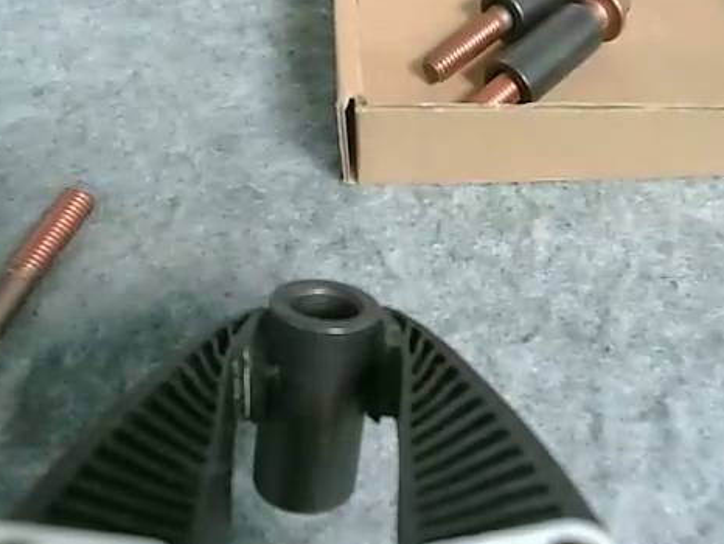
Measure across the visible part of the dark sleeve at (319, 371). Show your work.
Physical span ≈ 4.1 cm
Endpoints: (315, 514), (323, 281)
Span in pixels = √((323 - 315)² + (514 - 281)²) = 233 px
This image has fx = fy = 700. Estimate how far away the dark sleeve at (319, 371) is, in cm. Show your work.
Distance = focal length × physical span / span in pixels = 700 × 4.1 / 233 = 12.3 cm
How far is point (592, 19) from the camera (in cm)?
20.8
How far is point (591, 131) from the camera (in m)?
0.176
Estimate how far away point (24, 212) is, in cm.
19.4
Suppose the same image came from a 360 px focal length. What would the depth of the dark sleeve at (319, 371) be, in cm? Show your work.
Distance = focal length × physical span / span in pixels = 360 × 4.1 / 233 = 6.3 cm
